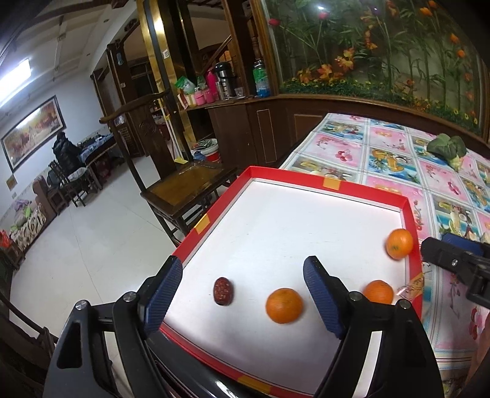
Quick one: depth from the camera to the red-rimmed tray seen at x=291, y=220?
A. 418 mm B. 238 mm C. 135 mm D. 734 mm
B
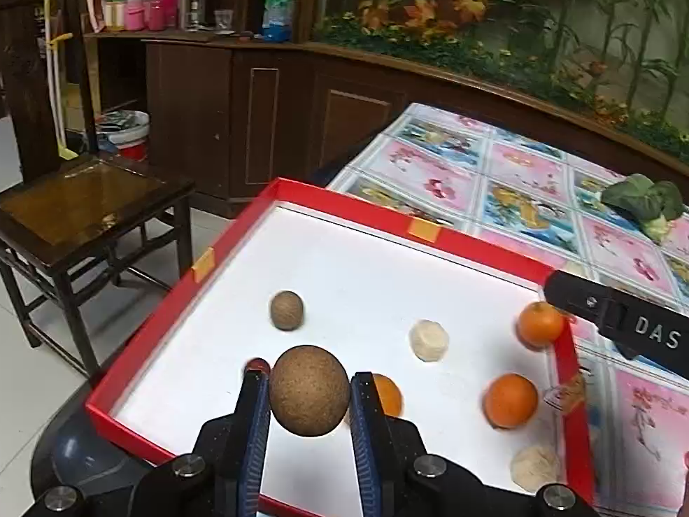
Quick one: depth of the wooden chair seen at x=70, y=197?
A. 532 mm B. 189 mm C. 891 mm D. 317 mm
C
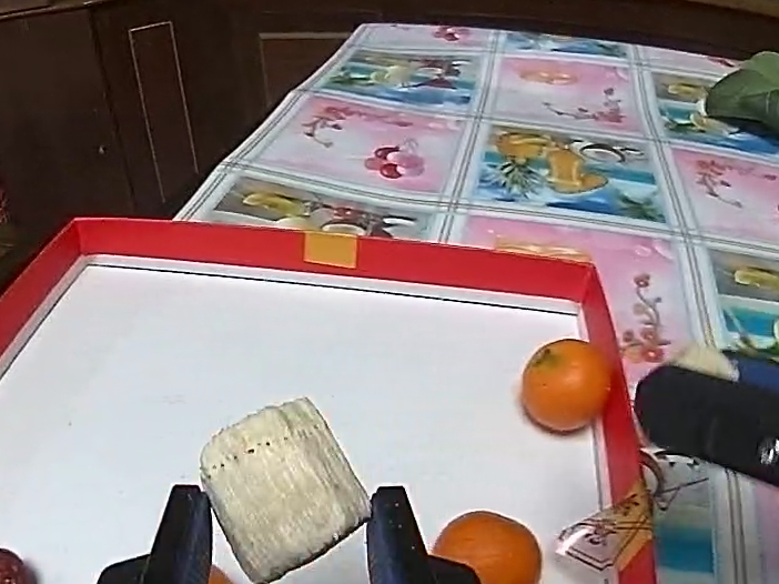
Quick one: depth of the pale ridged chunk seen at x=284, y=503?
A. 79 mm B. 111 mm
B
